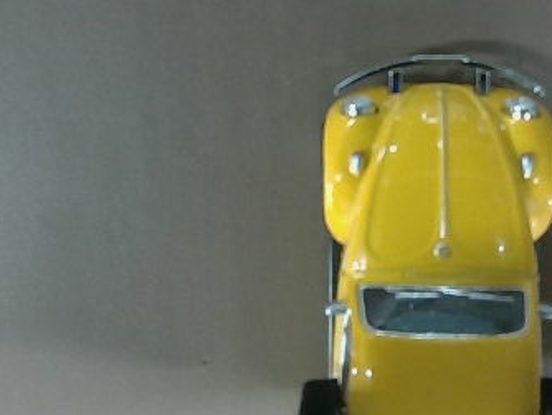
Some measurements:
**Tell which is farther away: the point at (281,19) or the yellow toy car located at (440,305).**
point at (281,19)

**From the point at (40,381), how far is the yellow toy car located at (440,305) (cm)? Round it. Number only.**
10

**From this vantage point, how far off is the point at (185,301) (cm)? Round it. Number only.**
18

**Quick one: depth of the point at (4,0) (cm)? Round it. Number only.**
18

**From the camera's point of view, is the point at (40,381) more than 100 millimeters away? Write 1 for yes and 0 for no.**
1

